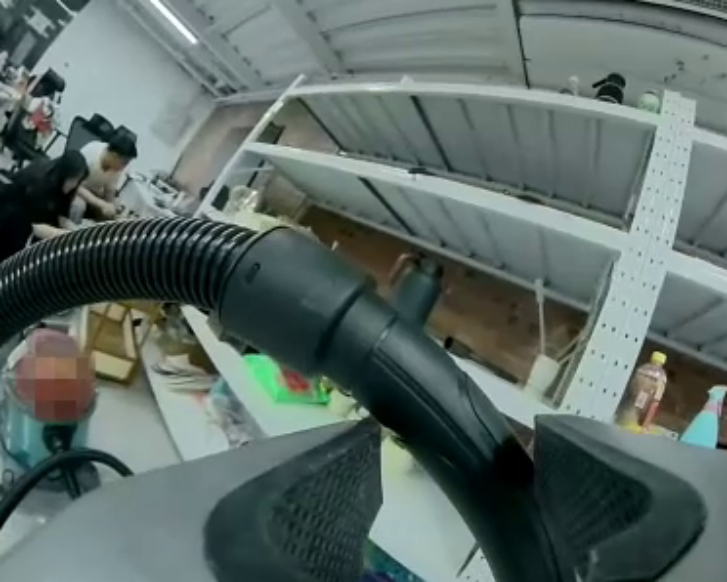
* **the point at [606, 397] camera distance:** 16.2 inches
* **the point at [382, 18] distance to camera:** 71.6 inches
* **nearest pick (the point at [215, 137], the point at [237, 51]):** The point at [237, 51]
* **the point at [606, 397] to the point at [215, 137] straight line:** 205.5 inches
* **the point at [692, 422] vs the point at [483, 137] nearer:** The point at [692, 422]
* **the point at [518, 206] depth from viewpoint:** 24.6 inches
